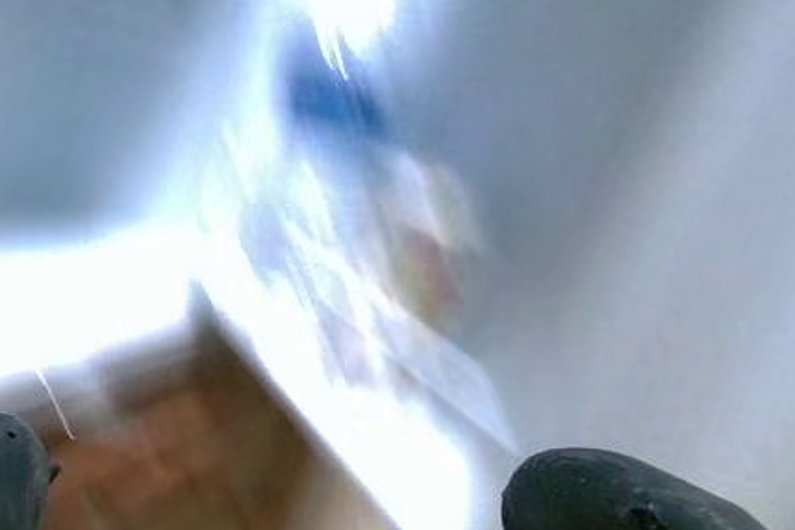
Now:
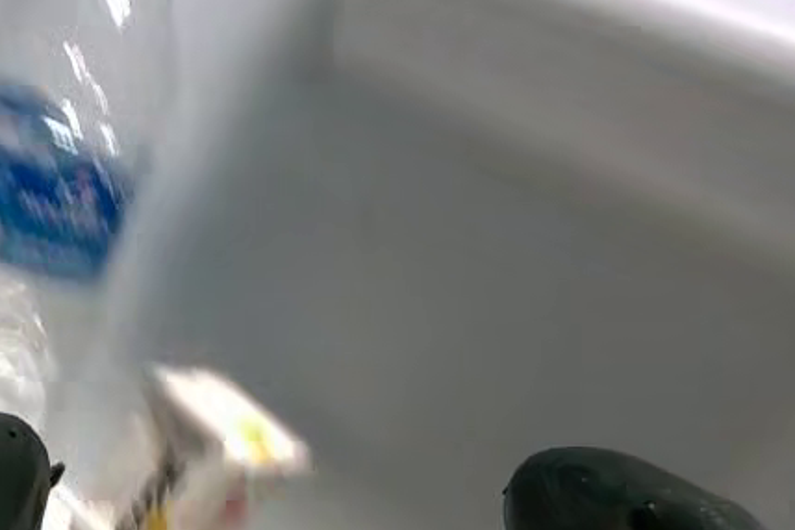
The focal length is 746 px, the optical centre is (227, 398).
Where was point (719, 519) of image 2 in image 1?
on the gripper
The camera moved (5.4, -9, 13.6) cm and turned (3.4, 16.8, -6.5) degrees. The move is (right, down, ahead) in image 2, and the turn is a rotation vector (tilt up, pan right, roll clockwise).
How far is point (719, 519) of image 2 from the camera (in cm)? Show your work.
Same point in image 1: it moves with the camera, so can't triangulate
Estimated depth ≈ 7.1 cm
